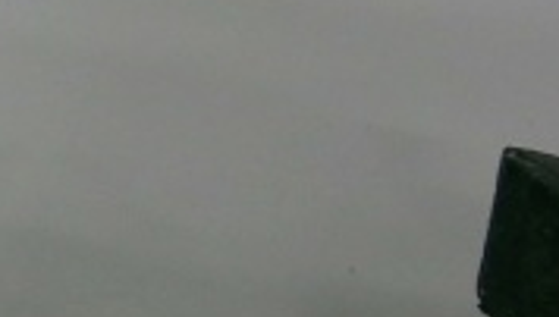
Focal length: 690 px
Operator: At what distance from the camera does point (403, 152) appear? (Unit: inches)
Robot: roughly 5.5in
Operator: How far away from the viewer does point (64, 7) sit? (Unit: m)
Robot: roughly 0.138m
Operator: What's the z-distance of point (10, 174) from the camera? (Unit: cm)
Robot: roughly 11.8cm
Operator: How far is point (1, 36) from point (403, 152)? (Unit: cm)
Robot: roughly 8.3cm
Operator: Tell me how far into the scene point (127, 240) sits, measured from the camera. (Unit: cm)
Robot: roughly 11.8cm
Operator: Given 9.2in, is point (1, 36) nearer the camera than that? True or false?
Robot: true
